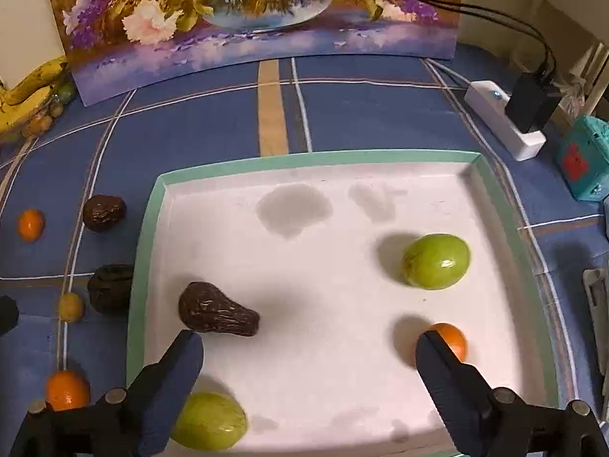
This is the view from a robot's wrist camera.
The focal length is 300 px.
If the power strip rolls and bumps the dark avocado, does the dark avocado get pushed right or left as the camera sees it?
left
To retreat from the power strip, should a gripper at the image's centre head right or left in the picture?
left
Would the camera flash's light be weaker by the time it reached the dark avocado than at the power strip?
no
